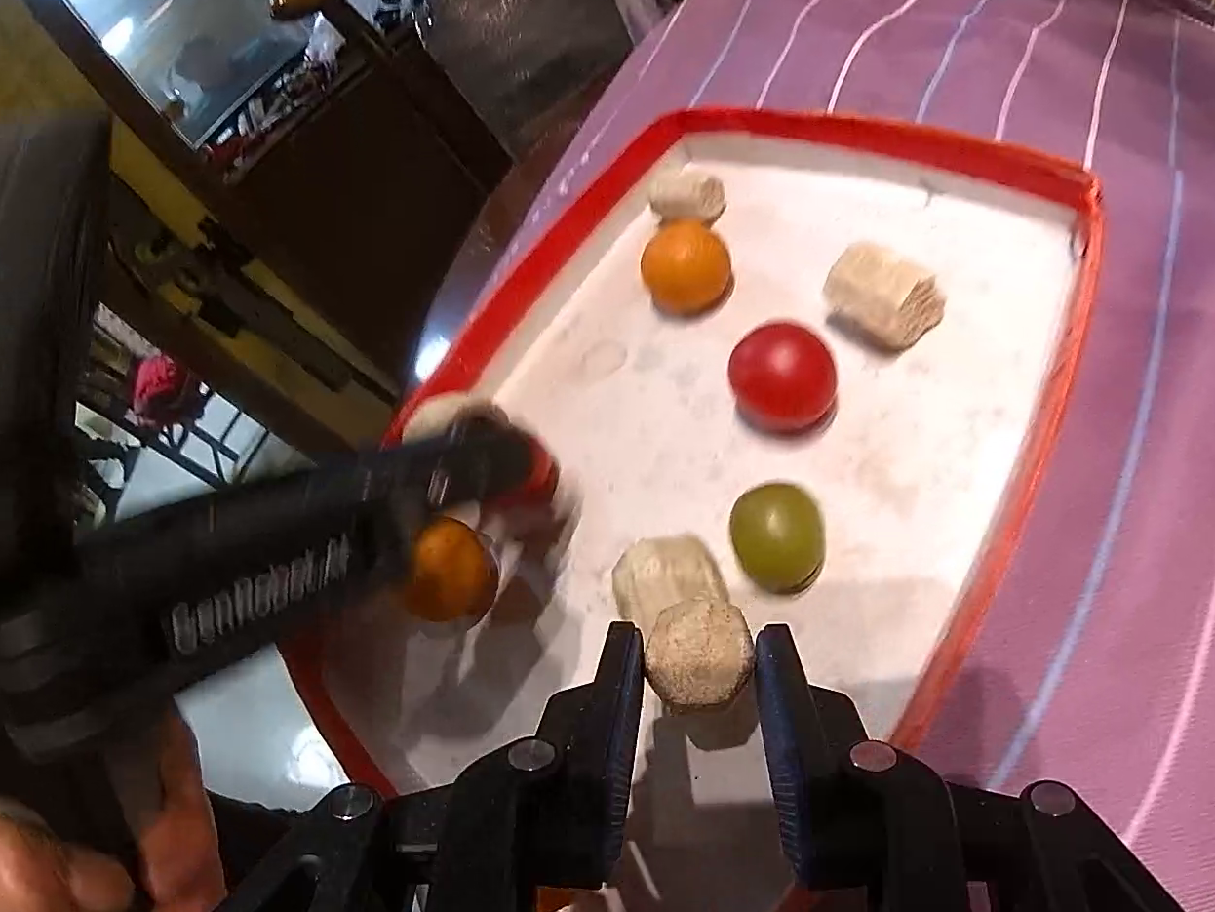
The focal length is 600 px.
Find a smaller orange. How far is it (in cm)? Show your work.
Position in the image: (687, 267)
Opposite edges: (646, 285), (726, 246)
Apparent span = sqrt((726 - 646)^2 + (285 - 246)^2) = 89 px
Real span ≈ 3.2 cm
Distance = focal length * real span / apparent span = 600 * 3.2 / 89 = 21.6 cm
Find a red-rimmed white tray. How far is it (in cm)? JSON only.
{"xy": [936, 443], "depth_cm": 16.6}
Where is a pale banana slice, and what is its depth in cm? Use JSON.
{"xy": [877, 289], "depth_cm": 16.8}
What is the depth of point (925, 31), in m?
0.239
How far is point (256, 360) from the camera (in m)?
0.943
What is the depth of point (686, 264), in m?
0.202
